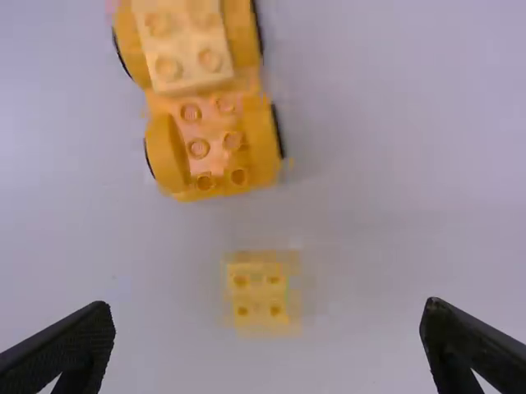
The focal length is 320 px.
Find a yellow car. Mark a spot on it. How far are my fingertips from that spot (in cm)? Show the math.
Where the fingertips would meet: at (266, 318), depth ≈ 9.5 cm
Yellow car: at (191, 52), depth ≈ 11.3 cm
Forward = object depth − fingertip depth = 11.3 − 9.5 = 1.8 cm
Right of the fingertips ≈ -2.6 cm
Down from the fingertips ≈ -8.7 cm
Total distance = √(forward² + right² + down²) = √(1.8² + (-2.6)² + (-8.7)²) = 9.3 cm
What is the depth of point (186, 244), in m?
0.170
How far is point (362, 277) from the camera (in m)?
0.174
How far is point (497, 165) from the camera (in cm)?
16.0
